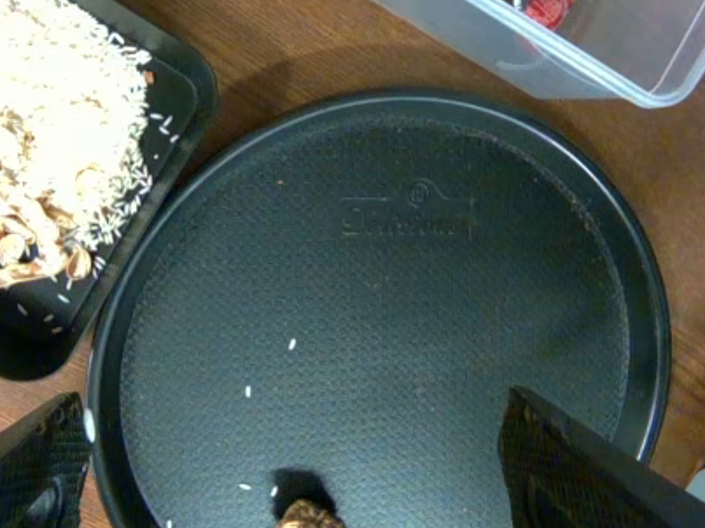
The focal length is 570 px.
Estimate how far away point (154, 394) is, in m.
0.33
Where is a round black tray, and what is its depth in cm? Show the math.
Location: (399, 238)
Edges: (106, 315), (667, 308)
Span in pixels = √((667 − 106)² + (315 − 308)²) = 561 px
Real span ≈ 35.4 cm
Depth = focal length × real span ÷ span in pixels = 570 × 35.4 ÷ 561 = 36.0 cm
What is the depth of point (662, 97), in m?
0.25
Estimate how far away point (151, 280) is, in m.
0.32
